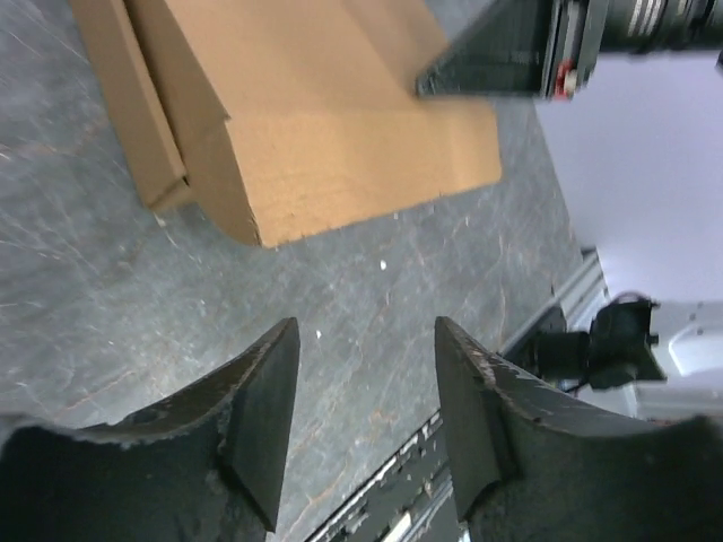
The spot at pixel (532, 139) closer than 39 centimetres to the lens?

No

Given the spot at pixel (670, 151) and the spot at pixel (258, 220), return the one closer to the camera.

The spot at pixel (258, 220)

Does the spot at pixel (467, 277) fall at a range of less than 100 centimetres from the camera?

Yes

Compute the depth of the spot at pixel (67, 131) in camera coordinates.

About 24.7 centimetres

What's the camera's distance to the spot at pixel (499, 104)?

About 63.0 centimetres

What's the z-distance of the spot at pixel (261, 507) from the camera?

About 9.2 centimetres

